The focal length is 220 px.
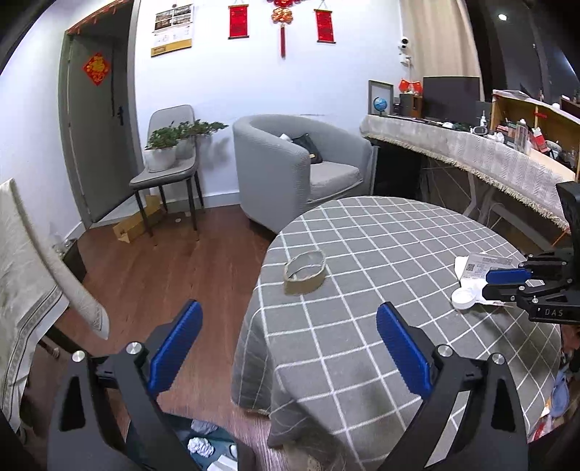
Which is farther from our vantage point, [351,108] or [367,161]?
[351,108]

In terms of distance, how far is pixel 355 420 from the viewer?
11.3cm

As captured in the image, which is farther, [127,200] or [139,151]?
[127,200]

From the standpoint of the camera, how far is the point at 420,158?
1477mm

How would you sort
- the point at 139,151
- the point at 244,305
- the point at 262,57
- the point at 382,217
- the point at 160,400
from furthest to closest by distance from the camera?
the point at 139,151, the point at 262,57, the point at 244,305, the point at 160,400, the point at 382,217

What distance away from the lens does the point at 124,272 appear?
3.326ft

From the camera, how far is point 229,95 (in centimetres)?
126.3

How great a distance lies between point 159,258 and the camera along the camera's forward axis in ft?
3.704

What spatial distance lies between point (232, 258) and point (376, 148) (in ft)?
3.993

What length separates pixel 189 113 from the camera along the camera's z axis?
4.012 ft

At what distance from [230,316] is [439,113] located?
185.5 centimetres

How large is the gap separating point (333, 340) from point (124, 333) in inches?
36.90

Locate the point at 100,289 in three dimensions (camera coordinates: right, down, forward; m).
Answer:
(-1.037, 0.271, 0.882)

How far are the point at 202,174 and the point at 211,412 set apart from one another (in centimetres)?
151.7

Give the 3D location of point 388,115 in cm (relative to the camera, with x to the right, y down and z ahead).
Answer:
(74.5, -92.7, 135.0)

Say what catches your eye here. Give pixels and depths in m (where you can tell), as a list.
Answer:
- lid (463, 298): 0.184 m
- tape ring (304, 272)
- grey armchair (290, 163): 0.852 m
- long cluttered desk (471, 151)

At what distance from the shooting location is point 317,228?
336mm

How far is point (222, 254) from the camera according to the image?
3.794ft
